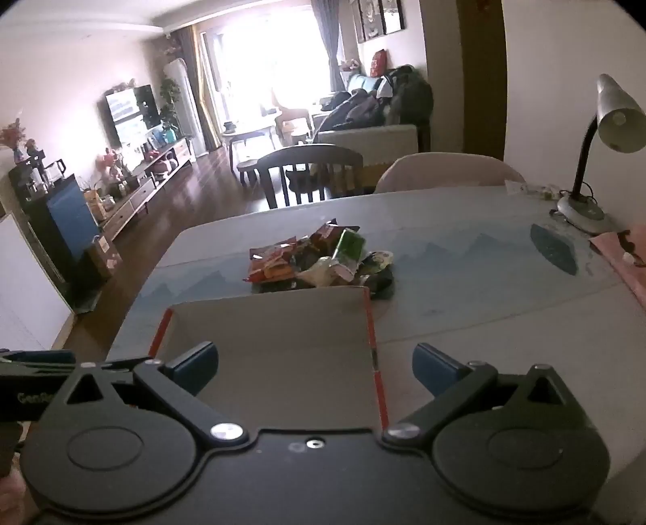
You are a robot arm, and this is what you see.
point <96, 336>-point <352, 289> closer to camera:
Point <352, 289>.
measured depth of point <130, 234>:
2.53 meters.
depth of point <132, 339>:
0.49 meters.
